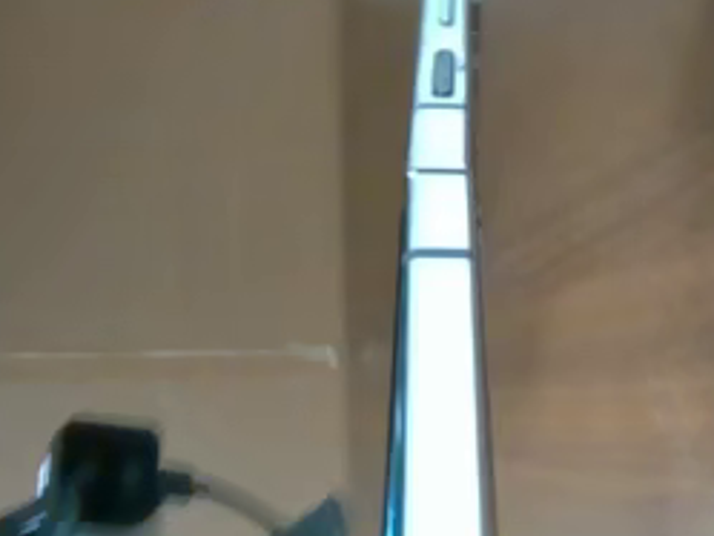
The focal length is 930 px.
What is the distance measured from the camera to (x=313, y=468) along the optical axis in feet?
3.117

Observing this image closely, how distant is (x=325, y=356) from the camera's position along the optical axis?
3.185 ft

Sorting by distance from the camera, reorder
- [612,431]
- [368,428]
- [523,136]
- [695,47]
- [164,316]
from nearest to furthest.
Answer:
[695,47]
[612,431]
[523,136]
[368,428]
[164,316]

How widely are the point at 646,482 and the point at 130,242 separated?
67.5cm

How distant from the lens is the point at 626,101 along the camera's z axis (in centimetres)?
41.4

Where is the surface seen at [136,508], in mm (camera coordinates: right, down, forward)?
(-93, 103, 412)

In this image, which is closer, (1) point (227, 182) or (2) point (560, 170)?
(2) point (560, 170)

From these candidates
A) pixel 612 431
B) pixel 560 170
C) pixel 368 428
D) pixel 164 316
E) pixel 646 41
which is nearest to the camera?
pixel 646 41

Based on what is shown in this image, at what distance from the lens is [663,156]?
1.248 ft

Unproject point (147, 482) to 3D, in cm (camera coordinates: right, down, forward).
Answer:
(-9.0, 9.4, 42.0)

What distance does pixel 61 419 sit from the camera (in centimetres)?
91.8

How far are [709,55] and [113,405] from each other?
720 mm

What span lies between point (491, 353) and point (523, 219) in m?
0.092

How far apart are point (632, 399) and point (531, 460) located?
11.8 centimetres

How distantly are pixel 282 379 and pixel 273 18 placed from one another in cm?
39.1

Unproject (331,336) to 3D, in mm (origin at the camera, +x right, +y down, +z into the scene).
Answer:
(-24, 71, 975)

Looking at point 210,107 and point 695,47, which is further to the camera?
point 210,107

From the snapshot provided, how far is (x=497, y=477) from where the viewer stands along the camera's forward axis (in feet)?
1.826

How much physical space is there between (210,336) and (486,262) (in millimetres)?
439

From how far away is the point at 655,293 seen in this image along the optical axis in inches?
15.19

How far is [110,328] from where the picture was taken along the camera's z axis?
36.97 inches

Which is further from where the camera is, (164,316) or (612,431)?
(164,316)

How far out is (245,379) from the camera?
37.52 inches
